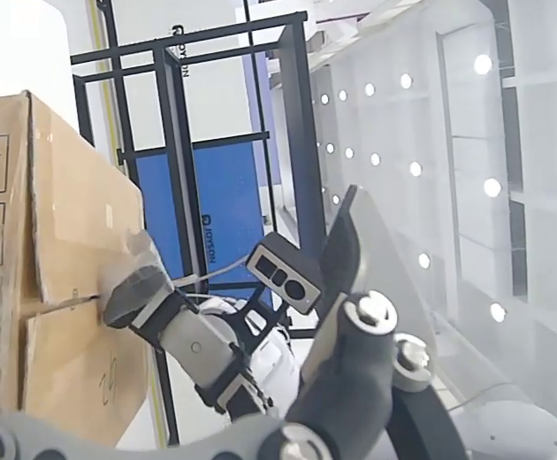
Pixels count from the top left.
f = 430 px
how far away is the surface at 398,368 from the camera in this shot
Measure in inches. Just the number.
3.7
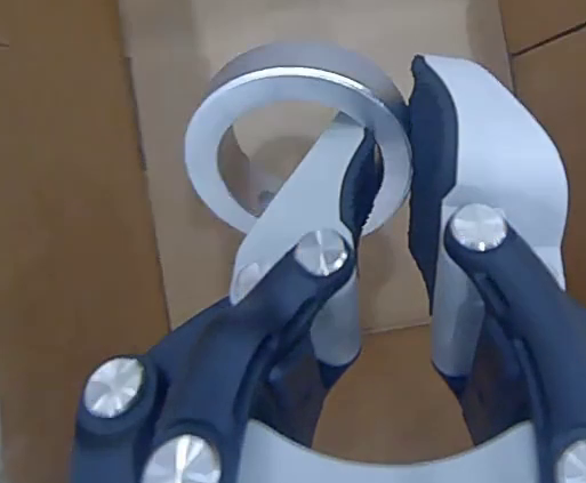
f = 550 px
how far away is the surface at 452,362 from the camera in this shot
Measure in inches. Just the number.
3.9
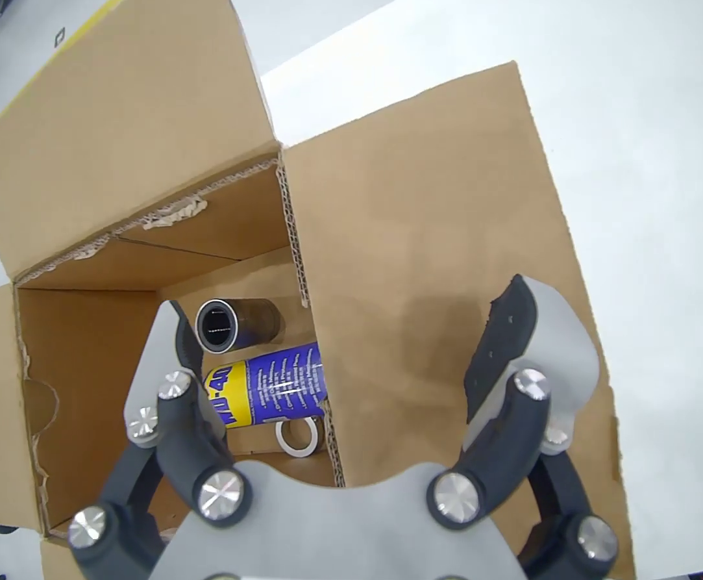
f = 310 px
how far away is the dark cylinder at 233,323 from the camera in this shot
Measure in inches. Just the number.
11.1
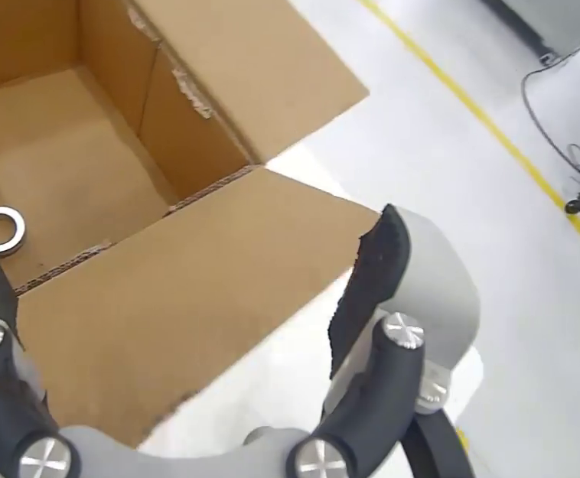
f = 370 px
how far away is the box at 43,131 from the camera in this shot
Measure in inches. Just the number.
14.7
